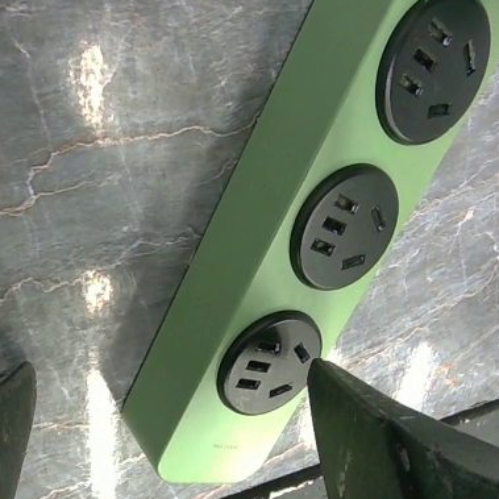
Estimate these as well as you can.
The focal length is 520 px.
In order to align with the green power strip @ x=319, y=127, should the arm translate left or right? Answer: Confirmed: right.
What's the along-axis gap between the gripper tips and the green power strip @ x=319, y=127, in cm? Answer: Roughly 3.6 centimetres.
